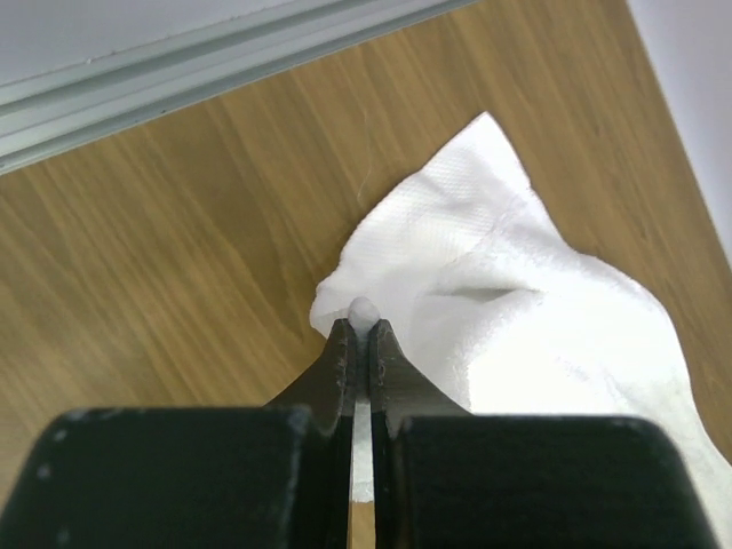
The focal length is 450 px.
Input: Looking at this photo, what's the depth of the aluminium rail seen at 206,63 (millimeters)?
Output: 319 mm
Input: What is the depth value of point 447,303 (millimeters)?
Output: 324 mm
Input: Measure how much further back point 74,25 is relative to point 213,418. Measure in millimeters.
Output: 238 mm
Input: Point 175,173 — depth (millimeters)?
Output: 272 mm
